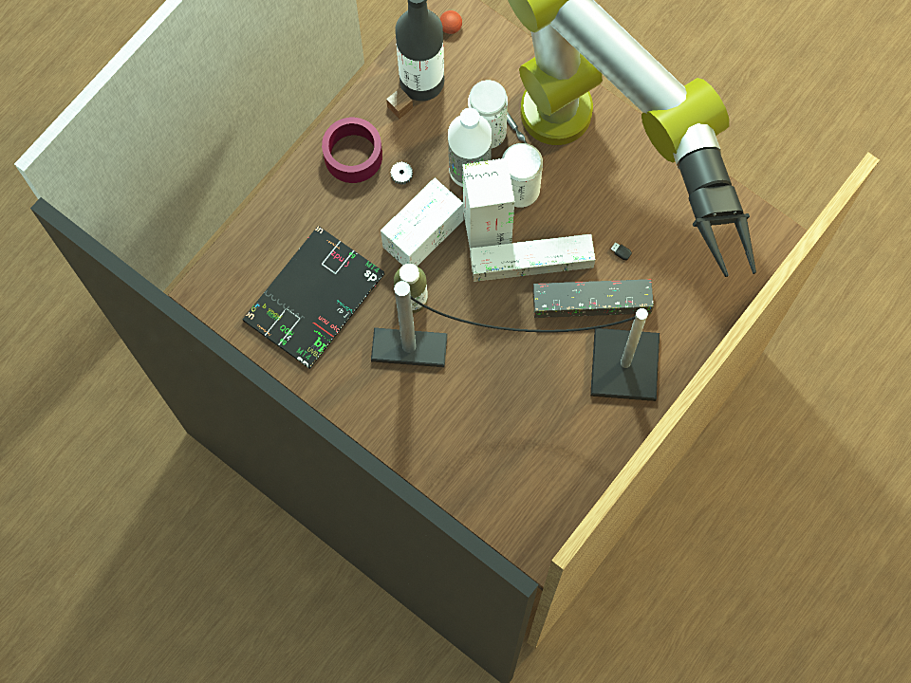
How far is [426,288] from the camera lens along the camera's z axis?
263.9cm

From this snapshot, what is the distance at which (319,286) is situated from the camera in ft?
8.844

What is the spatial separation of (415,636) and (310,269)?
85.8 centimetres

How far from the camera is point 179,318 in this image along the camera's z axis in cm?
208.5

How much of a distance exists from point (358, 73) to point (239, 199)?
382 mm

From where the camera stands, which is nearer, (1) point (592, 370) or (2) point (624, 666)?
(1) point (592, 370)

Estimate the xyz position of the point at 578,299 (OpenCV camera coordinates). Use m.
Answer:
(0.198, -0.068, 2.659)

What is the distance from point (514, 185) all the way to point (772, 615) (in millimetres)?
1085

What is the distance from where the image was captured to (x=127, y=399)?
3334 mm

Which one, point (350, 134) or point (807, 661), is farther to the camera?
point (807, 661)

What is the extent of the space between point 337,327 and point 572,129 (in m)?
0.512

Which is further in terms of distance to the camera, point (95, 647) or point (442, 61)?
point (95, 647)

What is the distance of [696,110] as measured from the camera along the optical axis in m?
2.490

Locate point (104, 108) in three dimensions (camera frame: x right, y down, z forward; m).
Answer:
(-0.566, -0.376, 2.669)

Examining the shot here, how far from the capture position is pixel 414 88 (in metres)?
2.758

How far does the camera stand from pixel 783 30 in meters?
3.558

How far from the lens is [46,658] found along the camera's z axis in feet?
10.457
